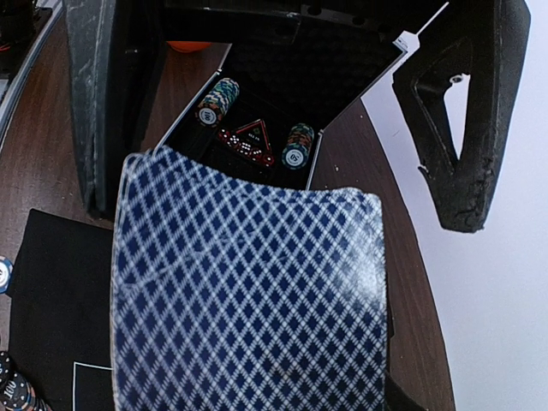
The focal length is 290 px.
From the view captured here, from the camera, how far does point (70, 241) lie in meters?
0.251

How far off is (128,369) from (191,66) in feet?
1.661

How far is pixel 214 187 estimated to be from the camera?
60 millimetres

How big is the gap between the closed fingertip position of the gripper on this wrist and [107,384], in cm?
24.0

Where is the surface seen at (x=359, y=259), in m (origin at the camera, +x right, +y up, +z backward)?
(0.019, -0.013, -0.065)

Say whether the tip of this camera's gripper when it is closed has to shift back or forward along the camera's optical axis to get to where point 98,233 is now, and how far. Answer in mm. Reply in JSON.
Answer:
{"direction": "forward", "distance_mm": 179}

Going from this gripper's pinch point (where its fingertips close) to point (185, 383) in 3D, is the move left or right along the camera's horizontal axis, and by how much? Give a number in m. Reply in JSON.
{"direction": "left", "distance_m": 0.018}

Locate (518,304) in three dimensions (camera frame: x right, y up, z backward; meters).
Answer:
(0.417, -0.175, -0.362)

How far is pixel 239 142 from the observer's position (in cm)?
40.3

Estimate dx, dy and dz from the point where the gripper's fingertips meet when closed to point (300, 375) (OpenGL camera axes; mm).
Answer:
(3, 20, 41)

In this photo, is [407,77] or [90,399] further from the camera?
[90,399]

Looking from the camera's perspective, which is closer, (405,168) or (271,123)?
(271,123)

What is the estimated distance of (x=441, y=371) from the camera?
431 mm

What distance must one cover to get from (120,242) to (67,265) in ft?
0.907

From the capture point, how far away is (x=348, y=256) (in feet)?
0.211

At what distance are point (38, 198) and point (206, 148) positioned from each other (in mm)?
226

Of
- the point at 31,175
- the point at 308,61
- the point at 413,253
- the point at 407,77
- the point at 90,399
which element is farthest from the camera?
the point at 413,253

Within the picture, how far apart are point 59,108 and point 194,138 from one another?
203 millimetres

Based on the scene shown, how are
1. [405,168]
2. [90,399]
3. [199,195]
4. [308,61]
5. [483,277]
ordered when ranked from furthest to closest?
[405,168] > [483,277] > [308,61] > [90,399] > [199,195]

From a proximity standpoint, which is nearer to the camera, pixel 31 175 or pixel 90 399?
pixel 90 399

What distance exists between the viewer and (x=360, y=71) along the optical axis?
370 millimetres

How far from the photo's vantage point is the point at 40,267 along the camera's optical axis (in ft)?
0.731

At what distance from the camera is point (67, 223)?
0.255m

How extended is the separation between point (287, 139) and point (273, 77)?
0.103 meters

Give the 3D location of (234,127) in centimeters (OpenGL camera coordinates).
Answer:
(-6.5, 11.4, -42.2)

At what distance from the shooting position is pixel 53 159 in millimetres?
278

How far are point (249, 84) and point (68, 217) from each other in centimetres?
32.6
